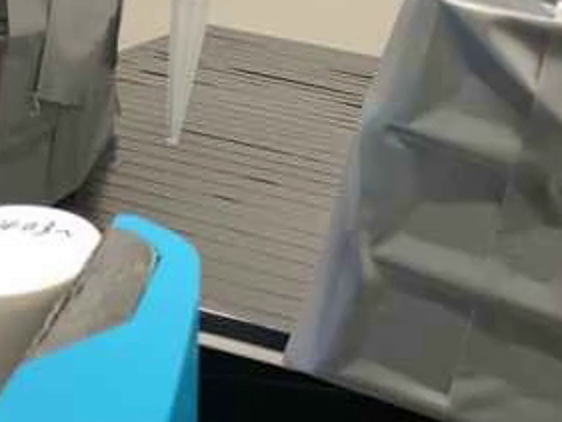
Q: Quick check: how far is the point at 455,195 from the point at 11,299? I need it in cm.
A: 13.2 centimeters
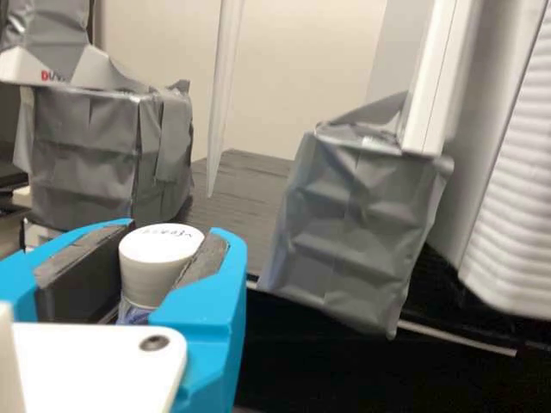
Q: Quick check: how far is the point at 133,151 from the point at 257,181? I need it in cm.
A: 30.6 centimeters
